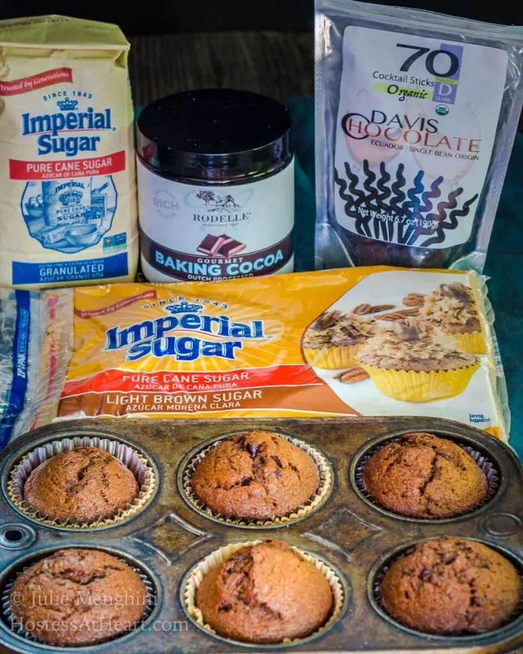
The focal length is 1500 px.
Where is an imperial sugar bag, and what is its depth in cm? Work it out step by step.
Position in the image: (276, 348)
Edges: (44, 351), (495, 345)
Size in the image = √((495 - 44)² + (351 - 345)²) = 451 px
Actual size ≈ 24.8 cm
Distance = focal length · actual size / size in the image = 1500 · 24.8 / 451 = 82.5 cm
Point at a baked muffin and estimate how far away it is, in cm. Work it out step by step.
Position in the image: (265, 595)
Edges: (196, 596), (332, 594)
Size in the image = √((332 - 196)² + (596 - 594)²) = 136 px
Actual size ≈ 6.1 cm
Distance = focal length · actual size / size in the image = 1500 · 6.1 / 136 = 67.3 cm
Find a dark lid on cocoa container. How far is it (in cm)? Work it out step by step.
Position in the image: (215, 135)
Edges: (136, 135), (290, 135)
Size in the image = 290 - 136 = 154 px
Actual size ≈ 8.5 cm
Distance = focal length · actual size / size in the image = 1500 · 8.5 / 154 = 82.8 cm
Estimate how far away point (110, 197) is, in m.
0.871
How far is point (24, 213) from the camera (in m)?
0.861
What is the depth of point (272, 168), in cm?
83.3
